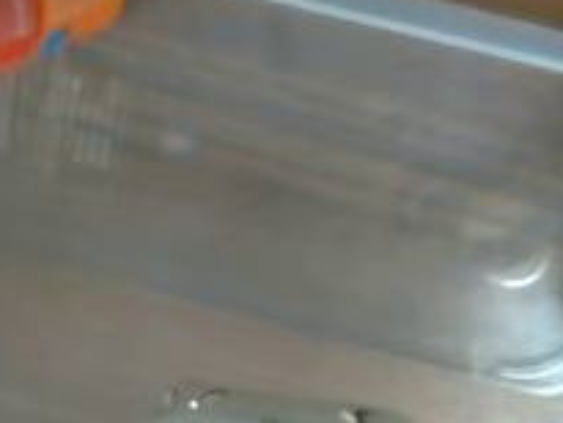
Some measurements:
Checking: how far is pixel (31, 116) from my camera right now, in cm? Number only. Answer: 27.8
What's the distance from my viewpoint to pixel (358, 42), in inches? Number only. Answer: 10.4
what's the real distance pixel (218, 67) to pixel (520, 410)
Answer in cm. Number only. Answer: 15.0
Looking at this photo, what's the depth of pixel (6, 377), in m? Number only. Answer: 0.315
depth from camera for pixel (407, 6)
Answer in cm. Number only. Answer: 17.2
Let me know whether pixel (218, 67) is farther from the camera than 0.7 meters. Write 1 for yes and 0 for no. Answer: 0
